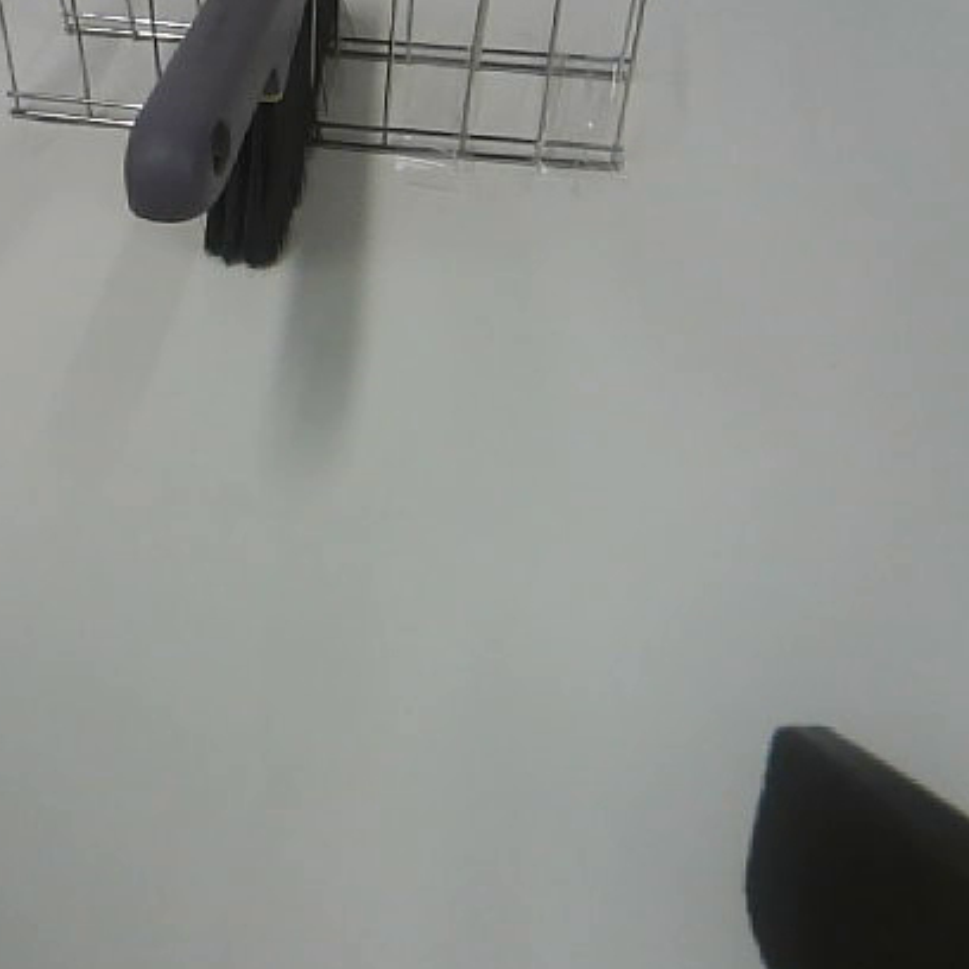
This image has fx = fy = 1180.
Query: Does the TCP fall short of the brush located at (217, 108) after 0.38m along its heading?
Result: No
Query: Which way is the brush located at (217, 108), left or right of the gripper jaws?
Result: Left, as far as I can tell.
